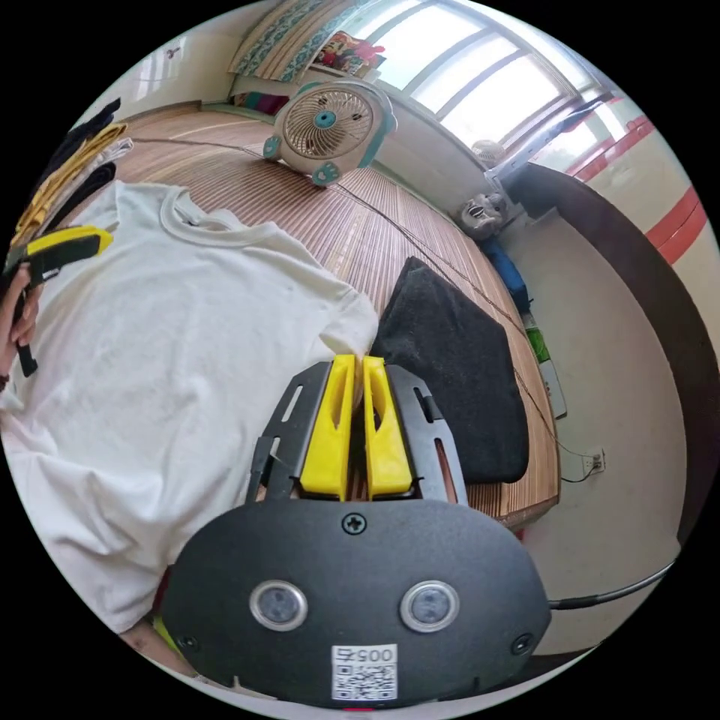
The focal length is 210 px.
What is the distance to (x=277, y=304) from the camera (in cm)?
22.6

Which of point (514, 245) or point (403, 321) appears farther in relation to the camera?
point (514, 245)

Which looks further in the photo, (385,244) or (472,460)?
(385,244)

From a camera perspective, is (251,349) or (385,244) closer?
(251,349)

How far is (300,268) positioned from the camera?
0.260 metres

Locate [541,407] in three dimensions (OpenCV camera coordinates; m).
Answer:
(0.596, 0.147, 0.540)

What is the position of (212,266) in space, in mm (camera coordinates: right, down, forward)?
(-178, -115, 196)

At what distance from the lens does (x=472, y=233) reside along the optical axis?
1.056 metres

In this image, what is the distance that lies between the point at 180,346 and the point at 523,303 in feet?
4.434

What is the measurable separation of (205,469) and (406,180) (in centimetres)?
162.6

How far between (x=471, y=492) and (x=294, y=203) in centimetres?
58.7

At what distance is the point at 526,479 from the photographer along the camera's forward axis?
0.353 meters

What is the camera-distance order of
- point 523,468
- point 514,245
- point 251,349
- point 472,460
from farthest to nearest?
1. point 514,245
2. point 523,468
3. point 472,460
4. point 251,349

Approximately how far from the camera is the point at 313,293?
25.9 cm

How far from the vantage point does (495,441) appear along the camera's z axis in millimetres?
260

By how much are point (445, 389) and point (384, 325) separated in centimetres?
11.0

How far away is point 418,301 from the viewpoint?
284mm

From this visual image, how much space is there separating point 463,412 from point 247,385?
252mm

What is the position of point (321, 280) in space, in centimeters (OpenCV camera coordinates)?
(-5.5, -11.0, 26.5)

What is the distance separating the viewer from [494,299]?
701mm

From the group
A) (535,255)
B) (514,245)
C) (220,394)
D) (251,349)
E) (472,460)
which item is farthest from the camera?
(514,245)

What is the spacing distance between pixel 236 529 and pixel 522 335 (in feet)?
3.310

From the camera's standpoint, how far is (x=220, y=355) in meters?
0.174
